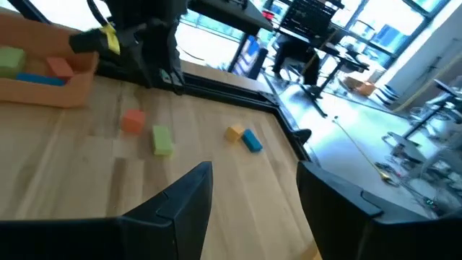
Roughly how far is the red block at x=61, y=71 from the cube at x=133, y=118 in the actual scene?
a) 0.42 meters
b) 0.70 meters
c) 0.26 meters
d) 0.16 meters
d
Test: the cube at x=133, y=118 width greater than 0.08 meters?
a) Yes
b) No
b
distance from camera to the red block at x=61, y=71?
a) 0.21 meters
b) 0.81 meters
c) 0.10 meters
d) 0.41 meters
d
